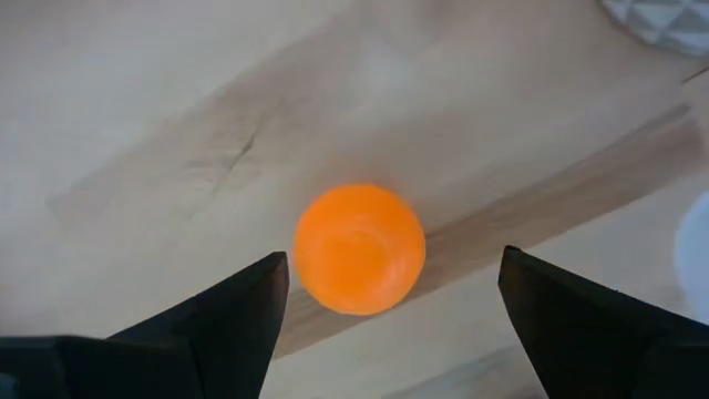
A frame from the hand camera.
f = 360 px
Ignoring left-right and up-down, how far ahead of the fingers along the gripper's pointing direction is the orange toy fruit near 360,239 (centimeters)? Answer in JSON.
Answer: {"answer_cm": 1.6}
